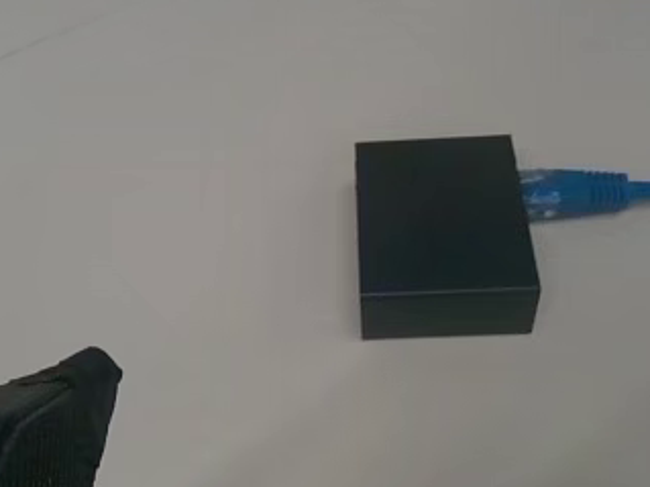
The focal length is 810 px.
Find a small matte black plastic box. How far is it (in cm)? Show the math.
Pixel: (449, 263)
Edge pixels: (360, 241), (529, 234)
Span in pixels = √((529 - 360)² + (241 - 234)²) = 169 px
Physical span ≈ 4.1 cm
Distance from the camera = focal length × physical span / span in pixels = 810 × 4.1 / 169 = 19.7 cm
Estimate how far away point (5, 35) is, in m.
0.299
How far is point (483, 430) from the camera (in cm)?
18.6
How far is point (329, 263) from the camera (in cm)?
22.0
